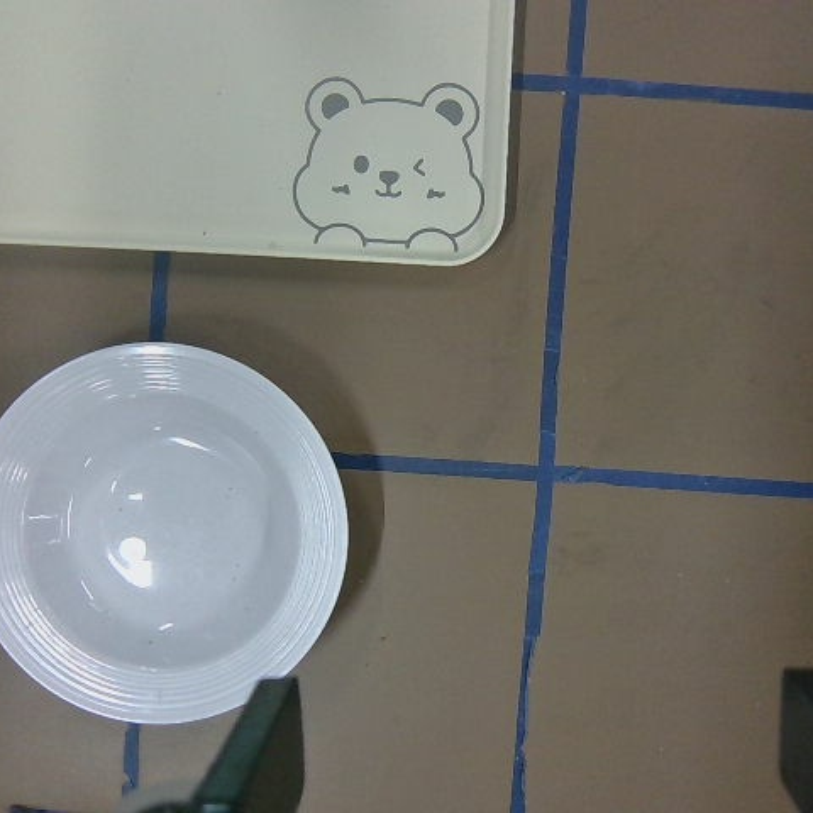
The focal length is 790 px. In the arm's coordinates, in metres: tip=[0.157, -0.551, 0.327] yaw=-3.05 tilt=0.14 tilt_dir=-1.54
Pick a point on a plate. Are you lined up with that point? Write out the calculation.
Plate: pixel (156, 524)
Where the gripper would land: (495, 517)
Error right in the image ~ -0.208 m
Error up in the image ~ 0.002 m
Image right, in the arm's axes = (cos(yaw), sin(yaw)) = (cos(-3.05), sin(-3.05)) = (-0.996, -0.091)
Image up, in the arm's axes = (-sin(yaw), cos(yaw)) = (0.091, -0.996)
Move = error right * image right + error up * image up = -0.208 * (-0.996, -0.091) + 0.002 * (0.091, -0.996) = (0.207, 0.017) m
Goal = tip + move = (0.157, -0.551) + (0.207, 0.017) = (0.364, -0.534) m
Length of the move = sqrt(0.207**2 + 0.017**2) = 0.208 m
Lined up (within 0.02 m)? 0.208 >= 0.02, so no
